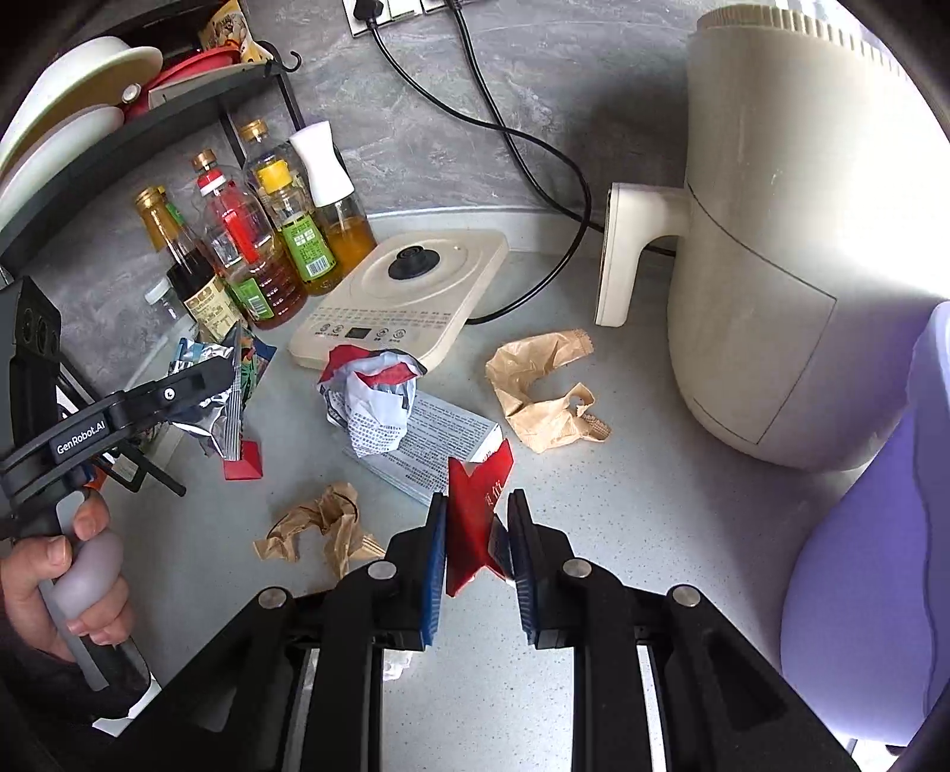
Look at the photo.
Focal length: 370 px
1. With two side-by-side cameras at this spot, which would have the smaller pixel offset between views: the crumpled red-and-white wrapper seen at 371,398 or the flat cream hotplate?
The flat cream hotplate
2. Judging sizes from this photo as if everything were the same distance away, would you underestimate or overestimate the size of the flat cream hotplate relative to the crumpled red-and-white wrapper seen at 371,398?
Underestimate
